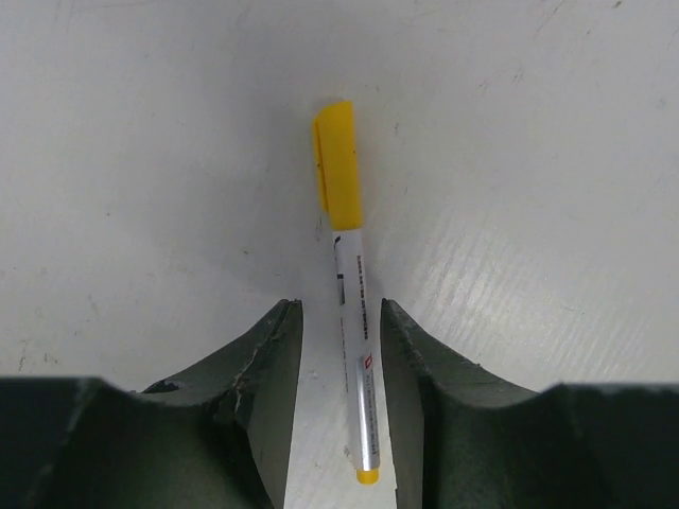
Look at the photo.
### Please, the length of the yellow cap at pixel x=333, y=124?
0.042 m

### the yellow cap at pixel x=333, y=124 how wide
0.014 m

### distance camera the yellow cap at pixel x=333, y=124
0.140 m

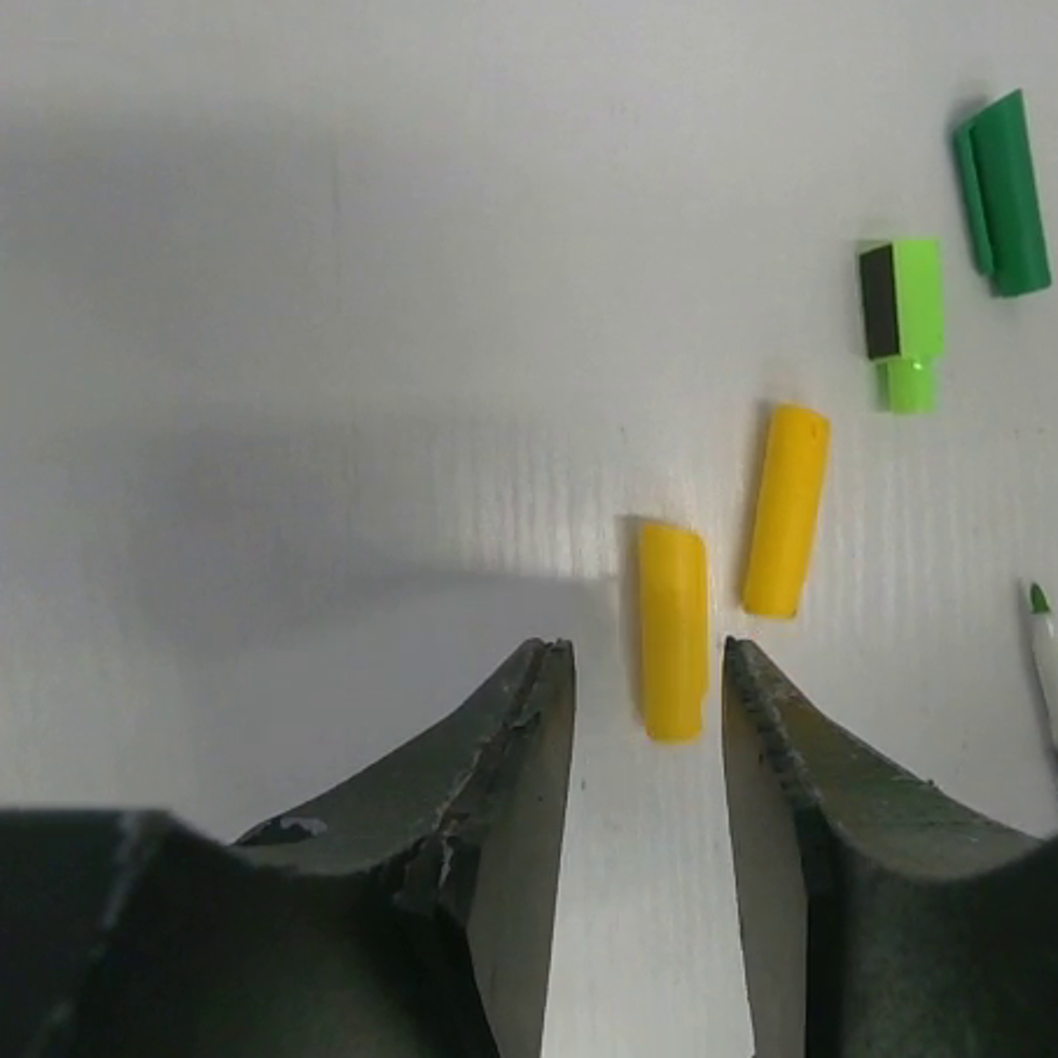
### distance camera the yellow cap at pixel x=792, y=475
0.176 m

